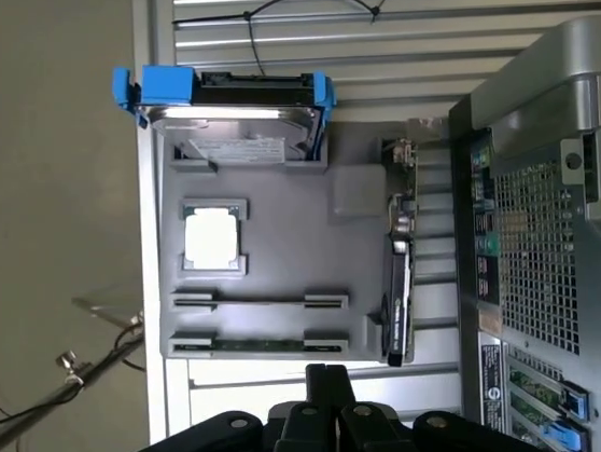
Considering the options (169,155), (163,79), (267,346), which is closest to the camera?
(163,79)

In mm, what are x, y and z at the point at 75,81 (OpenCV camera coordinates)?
(-653, -420, 1206)

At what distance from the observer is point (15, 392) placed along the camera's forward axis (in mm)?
1165

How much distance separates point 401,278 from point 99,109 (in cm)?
117.8

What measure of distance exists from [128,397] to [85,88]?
0.88 meters

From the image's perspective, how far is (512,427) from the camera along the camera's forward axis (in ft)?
1.13

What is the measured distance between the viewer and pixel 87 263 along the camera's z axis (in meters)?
1.18

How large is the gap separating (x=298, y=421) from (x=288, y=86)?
0.562 ft

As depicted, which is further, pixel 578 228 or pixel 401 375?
pixel 401 375

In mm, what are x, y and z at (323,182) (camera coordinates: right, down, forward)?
(20, -38, 372)

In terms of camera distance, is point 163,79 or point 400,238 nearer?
point 163,79

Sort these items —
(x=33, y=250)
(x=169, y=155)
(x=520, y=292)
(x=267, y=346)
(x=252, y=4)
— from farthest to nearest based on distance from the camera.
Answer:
(x=33, y=250), (x=252, y=4), (x=267, y=346), (x=169, y=155), (x=520, y=292)

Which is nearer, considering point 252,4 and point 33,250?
point 252,4

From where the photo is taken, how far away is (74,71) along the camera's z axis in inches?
47.54

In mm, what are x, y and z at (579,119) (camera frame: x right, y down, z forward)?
(146, -56, 221)

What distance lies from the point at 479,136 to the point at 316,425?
1.003ft

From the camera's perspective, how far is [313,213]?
370 mm

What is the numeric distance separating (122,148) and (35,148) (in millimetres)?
256

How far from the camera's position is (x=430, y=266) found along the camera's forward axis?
37.7 centimetres

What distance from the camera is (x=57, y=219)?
1.19 metres

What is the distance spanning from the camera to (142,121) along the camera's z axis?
0.24 m

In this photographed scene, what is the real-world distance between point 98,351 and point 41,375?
0.17 m

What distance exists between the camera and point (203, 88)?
0.22 metres
